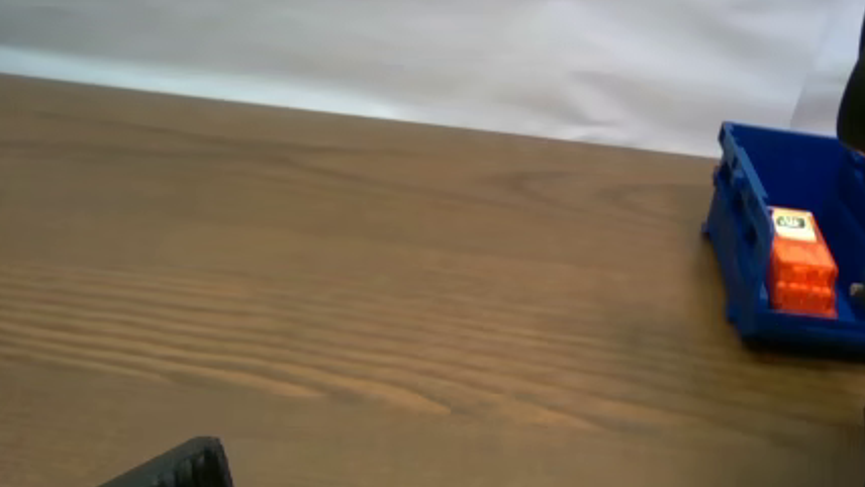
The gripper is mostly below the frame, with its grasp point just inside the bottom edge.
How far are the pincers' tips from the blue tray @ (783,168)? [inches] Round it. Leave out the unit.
17

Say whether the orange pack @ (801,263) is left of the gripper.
no

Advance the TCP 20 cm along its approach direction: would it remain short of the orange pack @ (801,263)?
yes

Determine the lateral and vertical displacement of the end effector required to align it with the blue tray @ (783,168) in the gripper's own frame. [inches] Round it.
right 6, down 4

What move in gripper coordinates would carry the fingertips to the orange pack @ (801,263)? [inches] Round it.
right 6, down 4, forward 11

